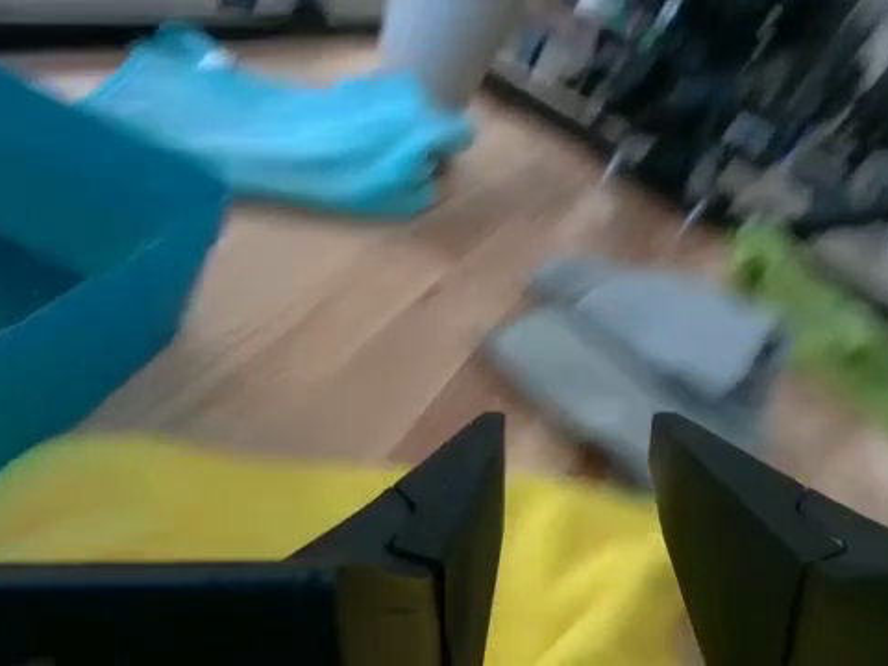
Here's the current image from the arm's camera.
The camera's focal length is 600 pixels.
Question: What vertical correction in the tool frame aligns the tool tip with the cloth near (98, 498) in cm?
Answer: Nudge it 4.7 cm down.

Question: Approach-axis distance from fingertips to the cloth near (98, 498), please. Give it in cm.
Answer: 4.8 cm from the fingertips.

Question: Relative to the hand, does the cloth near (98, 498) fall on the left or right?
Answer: Looks like left.

